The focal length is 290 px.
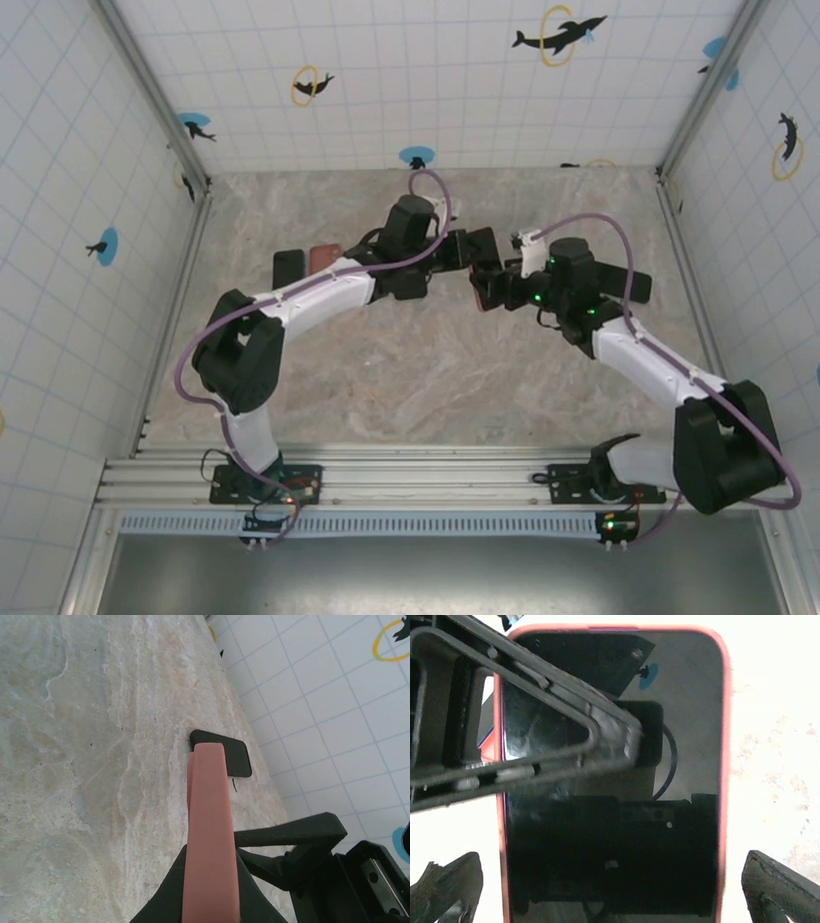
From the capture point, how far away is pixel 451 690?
0.315 feet

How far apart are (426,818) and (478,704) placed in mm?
384

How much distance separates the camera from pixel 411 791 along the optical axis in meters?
0.073

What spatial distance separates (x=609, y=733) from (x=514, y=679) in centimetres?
3.0

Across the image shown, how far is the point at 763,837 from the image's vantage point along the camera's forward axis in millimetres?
247

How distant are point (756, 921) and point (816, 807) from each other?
7.99 inches

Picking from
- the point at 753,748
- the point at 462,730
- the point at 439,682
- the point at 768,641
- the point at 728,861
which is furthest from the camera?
the point at 768,641

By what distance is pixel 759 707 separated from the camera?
322 millimetres

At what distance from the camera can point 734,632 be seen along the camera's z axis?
0.408 meters

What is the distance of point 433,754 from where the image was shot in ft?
0.272

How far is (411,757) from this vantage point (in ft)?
0.248

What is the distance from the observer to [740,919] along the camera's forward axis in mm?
221

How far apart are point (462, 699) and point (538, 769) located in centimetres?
4.2

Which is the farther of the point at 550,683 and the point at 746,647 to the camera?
the point at 746,647

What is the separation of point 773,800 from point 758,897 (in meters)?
0.201

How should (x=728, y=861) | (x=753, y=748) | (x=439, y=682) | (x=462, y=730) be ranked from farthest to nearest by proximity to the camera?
(x=753, y=748) → (x=728, y=861) → (x=462, y=730) → (x=439, y=682)

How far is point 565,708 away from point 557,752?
1.3 centimetres

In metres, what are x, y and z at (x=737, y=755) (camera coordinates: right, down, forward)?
(0.125, -0.015, 0.298)

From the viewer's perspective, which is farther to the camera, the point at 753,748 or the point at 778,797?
the point at 753,748

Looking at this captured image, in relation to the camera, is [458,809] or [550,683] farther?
[458,809]

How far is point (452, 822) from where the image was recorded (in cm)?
38.0

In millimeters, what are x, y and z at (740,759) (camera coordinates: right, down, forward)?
(127, -10, 294)

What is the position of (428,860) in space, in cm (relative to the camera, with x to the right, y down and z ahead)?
(-23.5, 11.5, 35.8)
